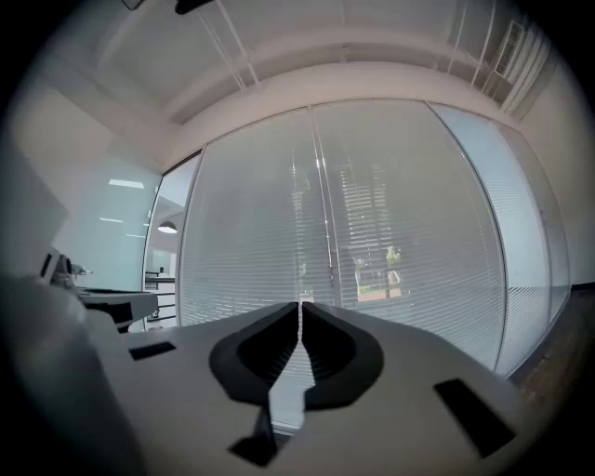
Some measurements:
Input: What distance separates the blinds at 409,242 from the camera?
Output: roughly 655 mm
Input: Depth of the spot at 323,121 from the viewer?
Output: roughly 1018 mm
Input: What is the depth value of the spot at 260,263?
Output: roughly 842 mm
